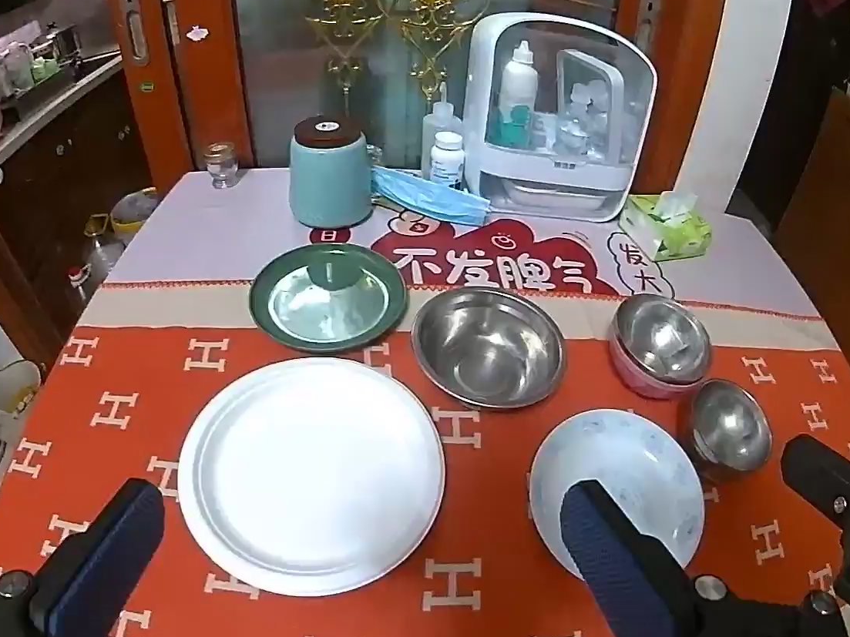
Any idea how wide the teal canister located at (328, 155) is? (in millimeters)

107 millimeters

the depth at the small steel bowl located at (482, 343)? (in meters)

0.497 meters

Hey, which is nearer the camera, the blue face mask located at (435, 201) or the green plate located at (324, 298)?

the green plate

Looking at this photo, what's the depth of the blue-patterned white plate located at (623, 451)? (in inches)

15.8 inches

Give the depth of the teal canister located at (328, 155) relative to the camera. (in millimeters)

565 millimeters

